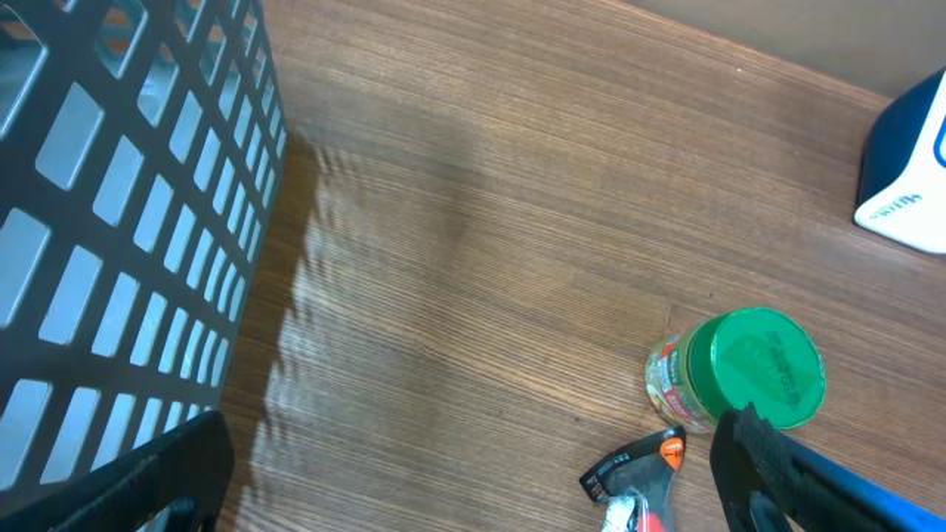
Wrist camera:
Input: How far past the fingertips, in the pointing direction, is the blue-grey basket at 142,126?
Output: Projected onto the approach axis, the distance from the fingertips to the blue-grey basket comes to 86 millimetres.
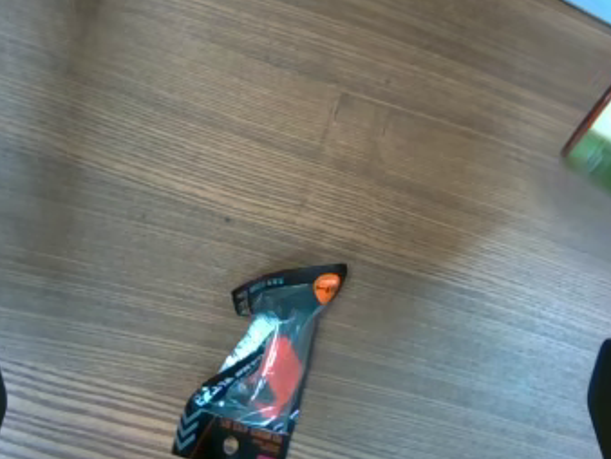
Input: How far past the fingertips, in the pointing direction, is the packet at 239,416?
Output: Projected onto the approach axis, the distance from the fingertips to the packet at 239,416 comes to 180 millimetres.
